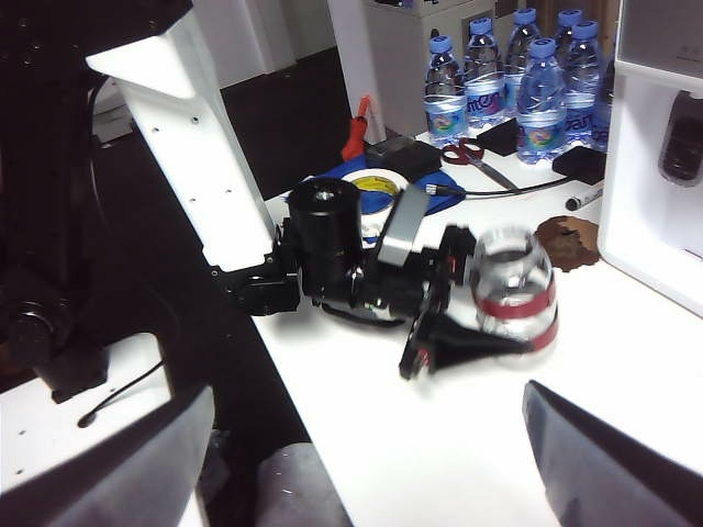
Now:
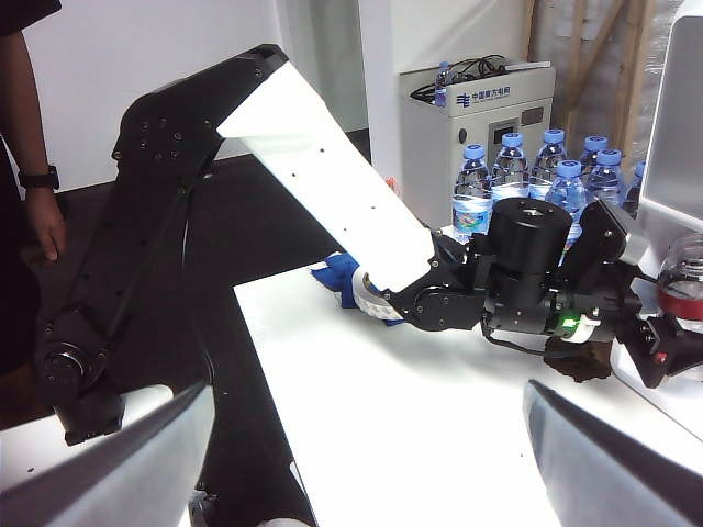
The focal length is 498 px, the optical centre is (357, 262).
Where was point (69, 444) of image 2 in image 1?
[58, 401]
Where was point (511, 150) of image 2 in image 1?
[480, 39]
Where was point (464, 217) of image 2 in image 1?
[438, 120]
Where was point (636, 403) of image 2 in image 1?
[630, 288]
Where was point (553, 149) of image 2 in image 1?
[525, 32]
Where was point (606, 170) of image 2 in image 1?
[583, 45]
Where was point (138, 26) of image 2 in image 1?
out of view
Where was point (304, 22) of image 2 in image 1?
out of view
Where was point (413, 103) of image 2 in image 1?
[379, 8]
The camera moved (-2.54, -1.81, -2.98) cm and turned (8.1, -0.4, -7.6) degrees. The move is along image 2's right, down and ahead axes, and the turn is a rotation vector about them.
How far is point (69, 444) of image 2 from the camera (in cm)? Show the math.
Match in image 1: (58, 401)
Lens distortion: small
Corrected for the turn = (58, 401) rotated by (-8.1, 0.4, 7.6) degrees = (28, 436)
Parallax in x = 28 - 69 = -41 px
Pixels from centre = 28 - 357 = -329 px
Depth = (focal length * move right - pixels from centre * move ahead) / parallax = (498 * (-2.54) - (-329) * (-2.98)) / (-41) = (-1264.92 - 980.42) / (-41) = -2245.34 / (-41) = 54.8 cm
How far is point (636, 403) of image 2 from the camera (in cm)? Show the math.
Match in image 1: (630, 288)
Lens distortion: small
Corrected for the turn = (630, 288) rotated by (-8.1, 0.4, 7.6) degrees = (630, 397)
Parallax in x = 630 - 636 = -6 px, too small to triangulate
Estimated depth: about 54.2 cm
